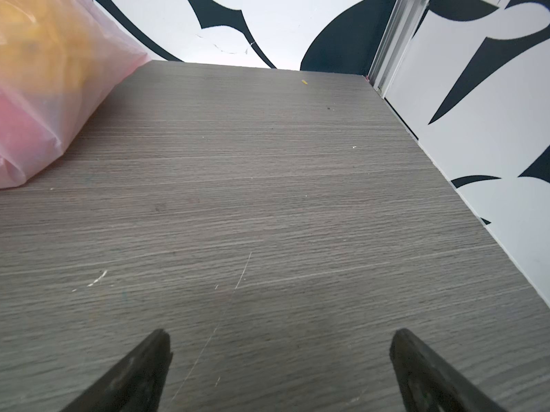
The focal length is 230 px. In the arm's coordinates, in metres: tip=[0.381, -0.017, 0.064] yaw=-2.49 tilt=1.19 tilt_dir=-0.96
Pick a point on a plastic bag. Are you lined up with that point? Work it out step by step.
Plastic bag: pixel (51, 55)
Going straight down, the gripper lands at: (279, 363)
Offset right in the picture ≈ -0.170 m
Offset up in the picture ≈ 0.152 m
Picture right, in the arm's axes = (cos(yaw), sin(yaw)) = (cos(-2.49), sin(-2.49)) = (-0.795, -0.606)
Picture up, in the arm's axes = (-sin(yaw), cos(yaw)) = (0.606, -0.795)
Move = offset right · picture right + offset up · picture up = -0.170 · (-0.795, -0.606) + 0.152 · (0.606, -0.795) = (0.227, -0.018) m
Target = tip + move = (0.381, -0.017) + (0.227, -0.018) = (0.608, -0.035) m
Length of the move = √(0.227² + (-0.018)²) = 0.228 m
Lined up (within 0.02 m)? 0.228 ≥ 0.02, so no
